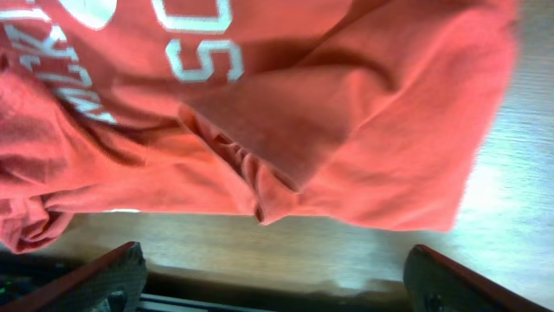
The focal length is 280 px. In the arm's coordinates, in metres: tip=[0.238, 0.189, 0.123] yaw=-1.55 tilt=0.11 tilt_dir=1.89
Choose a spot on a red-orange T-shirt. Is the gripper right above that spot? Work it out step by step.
Red-orange T-shirt: pixel (268, 109)
Where the gripper would land: (288, 159)
Gap right in the picture ≈ -0.013 m
Gap up in the picture ≈ 0.024 m
Picture right, in the arm's axes = (cos(yaw), sin(yaw)) = (cos(-1.55), sin(-1.55)) = (0.021, -1.000)
Picture up, in the arm's axes = (-sin(yaw), cos(yaw)) = (1.000, 0.021)
Move = gap right · picture right + gap up · picture up = -0.013 · (0.021, -1.000) + 0.024 · (1.000, 0.021) = (0.024, 0.014) m
Target = tip + move = (0.238, 0.189) + (0.024, 0.014) = (0.262, 0.203) m
Distance to move = √(0.024² + 0.014²) = 0.028 m
Lined up (within 0.02 m)? 0.028 ≥ 0.02, so no
